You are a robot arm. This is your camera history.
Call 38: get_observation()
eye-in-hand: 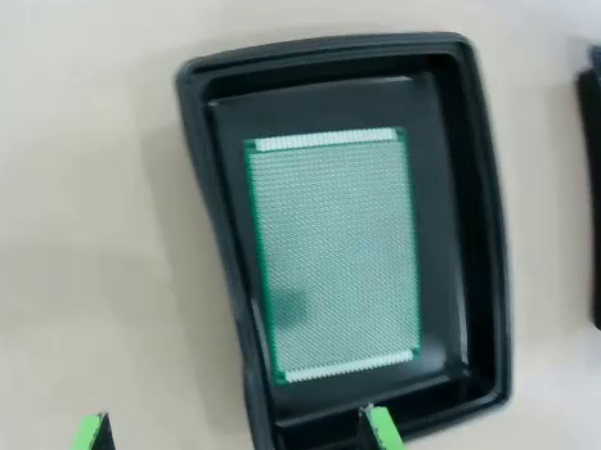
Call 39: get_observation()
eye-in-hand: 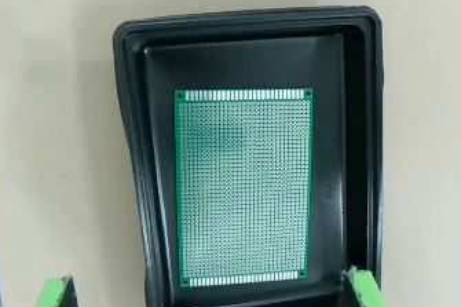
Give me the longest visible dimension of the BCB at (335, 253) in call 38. Roughly 12.2 cm
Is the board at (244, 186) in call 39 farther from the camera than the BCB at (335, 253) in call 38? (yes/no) Yes
